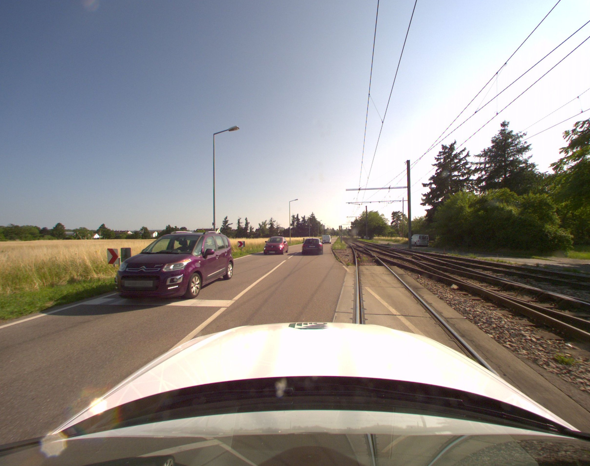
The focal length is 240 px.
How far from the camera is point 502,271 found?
1001cm

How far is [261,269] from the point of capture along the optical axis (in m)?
10.8

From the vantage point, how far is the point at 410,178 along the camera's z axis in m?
28.1

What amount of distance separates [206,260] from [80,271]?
16.5 feet

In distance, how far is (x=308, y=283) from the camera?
756 centimetres

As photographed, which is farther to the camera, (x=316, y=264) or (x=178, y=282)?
(x=316, y=264)

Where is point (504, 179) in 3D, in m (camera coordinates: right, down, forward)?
(36.96, -9.20, 40.05)

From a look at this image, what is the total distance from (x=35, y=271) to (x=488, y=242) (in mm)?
31934

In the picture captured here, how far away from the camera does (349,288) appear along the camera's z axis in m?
6.71

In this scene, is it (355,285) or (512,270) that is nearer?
(355,285)

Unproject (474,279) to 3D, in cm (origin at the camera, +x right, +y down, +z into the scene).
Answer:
(679, 176, 865)

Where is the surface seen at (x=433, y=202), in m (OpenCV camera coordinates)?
(29.19, -6.40, 48.69)

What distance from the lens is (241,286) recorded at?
7.14 meters

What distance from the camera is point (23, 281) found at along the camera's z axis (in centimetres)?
617

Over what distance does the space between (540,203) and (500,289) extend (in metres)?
21.8

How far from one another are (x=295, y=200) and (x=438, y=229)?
24.6m

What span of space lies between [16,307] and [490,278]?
13.2 meters

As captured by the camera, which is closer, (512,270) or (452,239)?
(512,270)

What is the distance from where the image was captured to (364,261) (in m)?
15.8

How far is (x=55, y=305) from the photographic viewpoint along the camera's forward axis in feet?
17.3

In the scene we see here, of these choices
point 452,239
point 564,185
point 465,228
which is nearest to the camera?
point 564,185

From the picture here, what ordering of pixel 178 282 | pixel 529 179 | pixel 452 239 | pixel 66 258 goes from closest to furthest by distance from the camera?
pixel 178 282 → pixel 66 258 → pixel 452 239 → pixel 529 179

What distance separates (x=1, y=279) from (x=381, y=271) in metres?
11.7
